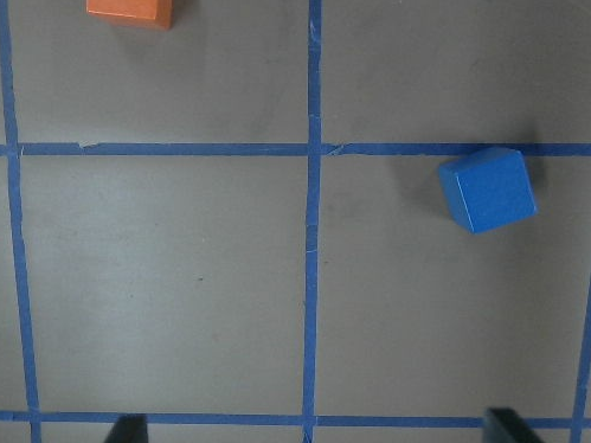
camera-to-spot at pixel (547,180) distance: 45.3 cm
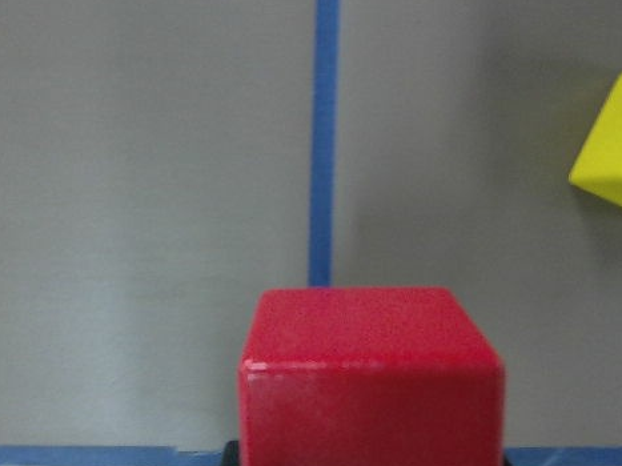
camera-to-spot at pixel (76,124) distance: 26.2 cm
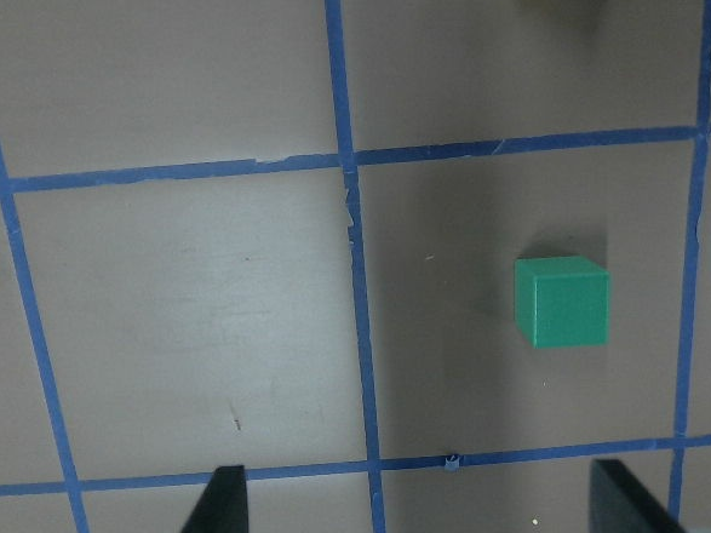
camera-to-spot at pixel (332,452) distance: 44.1 cm
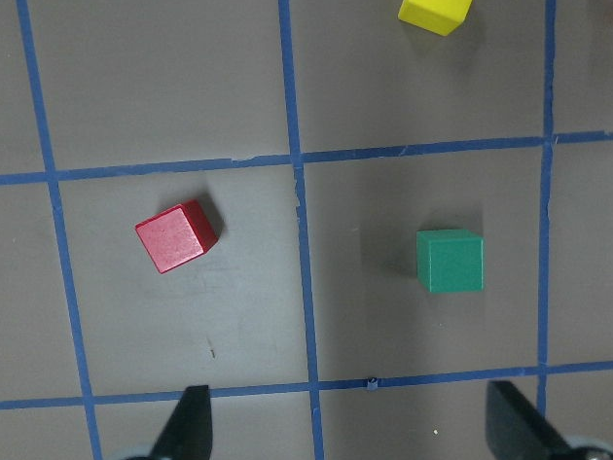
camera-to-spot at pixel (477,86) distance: 42.3 cm
